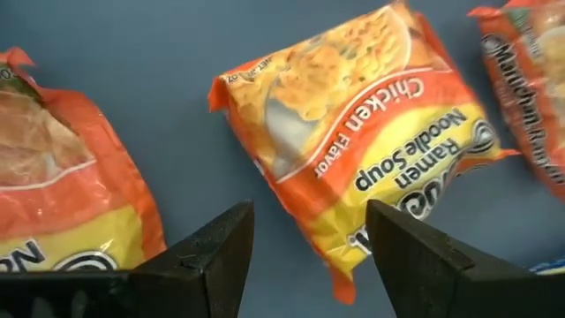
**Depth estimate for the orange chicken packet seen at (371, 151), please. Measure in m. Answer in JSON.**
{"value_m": 0.127}

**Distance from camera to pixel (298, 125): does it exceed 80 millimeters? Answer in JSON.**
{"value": true}

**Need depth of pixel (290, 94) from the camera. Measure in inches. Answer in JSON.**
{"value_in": 5.0}

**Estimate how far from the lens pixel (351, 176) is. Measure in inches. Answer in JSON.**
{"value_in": 4.9}

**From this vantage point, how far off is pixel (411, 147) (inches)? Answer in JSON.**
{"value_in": 5.2}

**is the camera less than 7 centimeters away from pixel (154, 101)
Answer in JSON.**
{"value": false}

